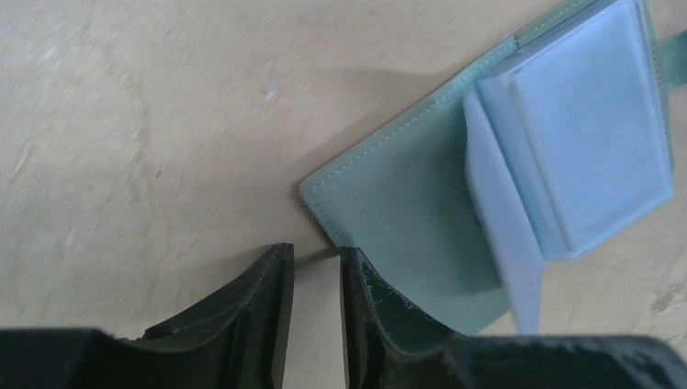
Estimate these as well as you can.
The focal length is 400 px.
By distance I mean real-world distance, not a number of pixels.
> Judging from the image, how far is point (686, 127) from point (130, 35)? Don't use digits.
twenty-five centimetres
> How far apart are point (625, 91) and point (350, 251) in real space, point to point? Don't use digits.
twelve centimetres
> Estimate the camera's range to point (686, 127). Don't use digits.
twenty centimetres
> Give me the range from the camera to point (625, 91). Don't use digits.
fifteen centimetres
> Point (211, 276) or point (130, 35): which one is farther away from the camera?
point (211, 276)
> quick q: point (350, 251) under 10 centimetres from the cam?
no
